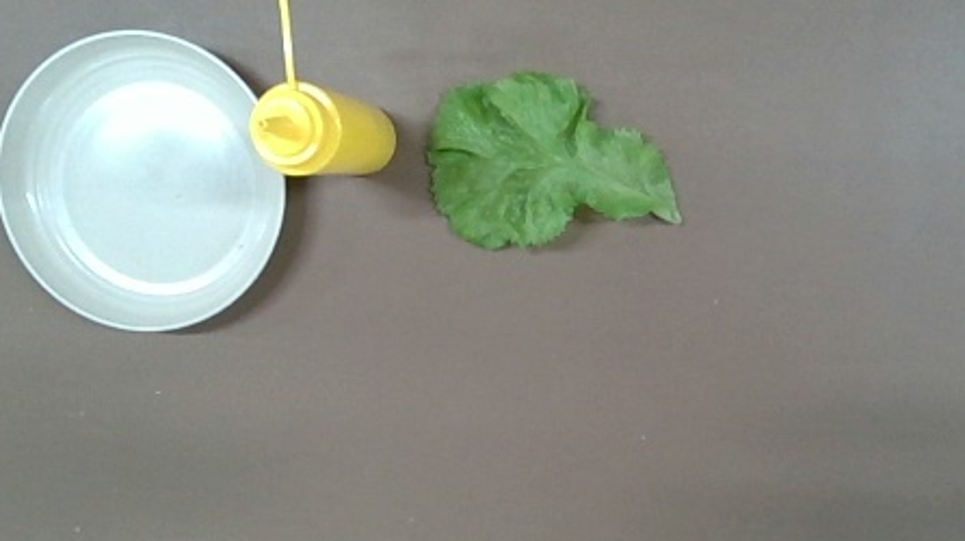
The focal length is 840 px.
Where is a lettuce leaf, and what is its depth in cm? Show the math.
Pixel: (520, 154)
Edges: (434, 175), (645, 140)
Size in the image = sqrt((645 - 434)^2 + (175 - 140)^2) = 214 px
Real size: about 14.1 cm
Distance from the camera = focal length * real size / size in the image = 840 * 14.1 / 214 = 55.3 cm
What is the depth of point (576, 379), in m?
0.576
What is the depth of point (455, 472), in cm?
58.9
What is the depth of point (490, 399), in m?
0.581
